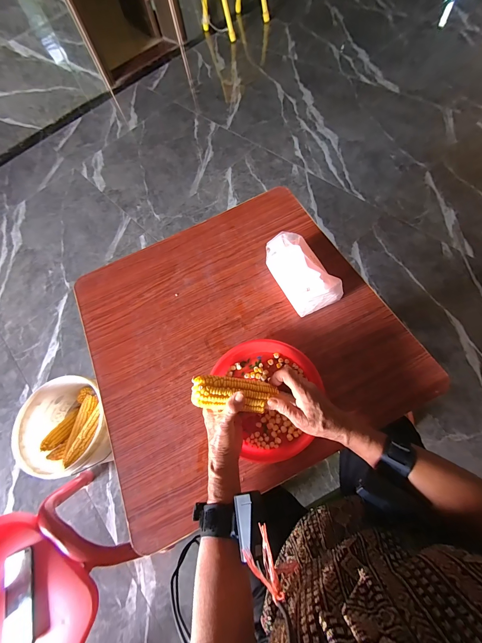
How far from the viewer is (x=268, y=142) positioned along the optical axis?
1.577m

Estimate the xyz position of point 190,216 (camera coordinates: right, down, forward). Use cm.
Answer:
(-25.5, -53.6, 135.2)

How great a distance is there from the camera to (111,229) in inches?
53.74

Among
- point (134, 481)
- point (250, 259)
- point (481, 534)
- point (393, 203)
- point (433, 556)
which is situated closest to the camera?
point (433, 556)

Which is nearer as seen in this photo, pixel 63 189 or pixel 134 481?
pixel 134 481

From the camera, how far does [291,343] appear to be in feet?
1.719

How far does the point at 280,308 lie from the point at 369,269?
2.558 ft

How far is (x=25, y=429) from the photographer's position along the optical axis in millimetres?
730

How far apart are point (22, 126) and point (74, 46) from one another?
65.0 centimetres

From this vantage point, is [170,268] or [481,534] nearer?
[481,534]

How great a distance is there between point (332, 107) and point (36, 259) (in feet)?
6.408

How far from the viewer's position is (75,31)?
5.758 feet

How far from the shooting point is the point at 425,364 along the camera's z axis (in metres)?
0.464

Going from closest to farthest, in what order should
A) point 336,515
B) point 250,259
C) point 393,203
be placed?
point 336,515 → point 250,259 → point 393,203

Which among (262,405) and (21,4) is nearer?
(262,405)

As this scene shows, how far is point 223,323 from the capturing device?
0.562 m

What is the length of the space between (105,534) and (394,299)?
4.257 ft

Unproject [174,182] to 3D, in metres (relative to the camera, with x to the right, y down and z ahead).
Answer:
(-0.372, -0.779, 1.486)

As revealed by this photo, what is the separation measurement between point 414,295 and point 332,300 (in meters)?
0.745

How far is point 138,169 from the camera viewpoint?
156.7 centimetres

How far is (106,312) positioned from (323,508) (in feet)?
1.843

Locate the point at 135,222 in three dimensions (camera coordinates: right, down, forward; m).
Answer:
(-0.543, -0.510, 1.368)

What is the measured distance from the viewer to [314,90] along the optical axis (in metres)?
1.781
